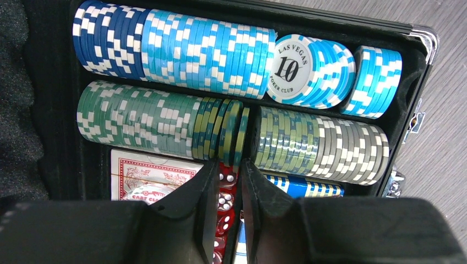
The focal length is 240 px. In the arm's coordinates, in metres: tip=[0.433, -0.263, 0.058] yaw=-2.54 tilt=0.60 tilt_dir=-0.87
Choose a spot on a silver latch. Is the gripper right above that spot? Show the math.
Silver latch: at (419, 115)
Spot straight below the gripper: (228, 161)
Error right in the image ≈ 0.113 m
Error up in the image ≈ 0.030 m
Image right, in the arm's axes = (cos(yaw), sin(yaw)) = (cos(-2.54), sin(-2.54)) = (-0.824, -0.566)
Image up, in the arm's axes = (-sin(yaw), cos(yaw)) = (0.566, -0.824)
Move = error right * image right + error up * image up = 0.113 * (-0.824, -0.566) + 0.030 * (0.566, -0.824) = (-0.076, -0.089) m
Goal = tip + move = (0.433, -0.263) + (-0.076, -0.089) = (0.357, -0.352) m
Length of the move = sqrt((-0.076)^2 + (-0.089)^2) = 0.117 m
Lined up (within 0.02 m)? 0.117 >= 0.02, so no
